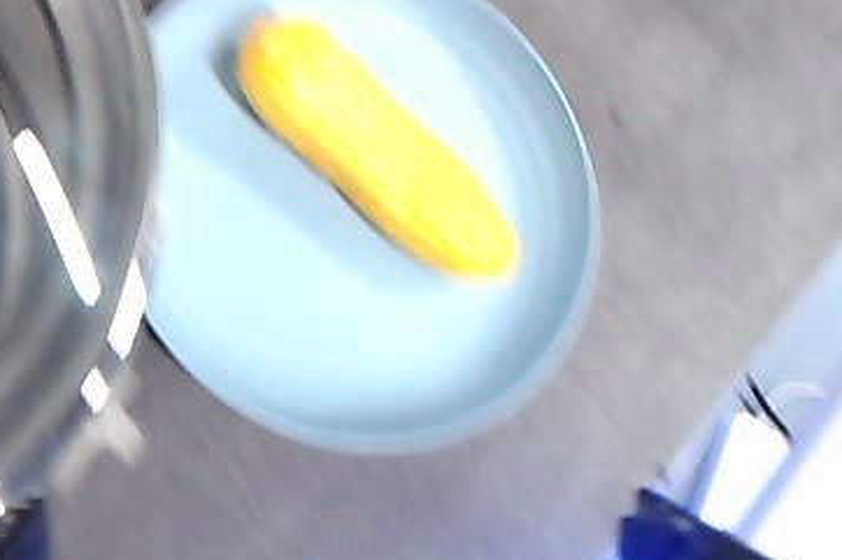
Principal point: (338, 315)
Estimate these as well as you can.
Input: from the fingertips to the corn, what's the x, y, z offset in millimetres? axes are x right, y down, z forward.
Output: (-11, -111, 257)
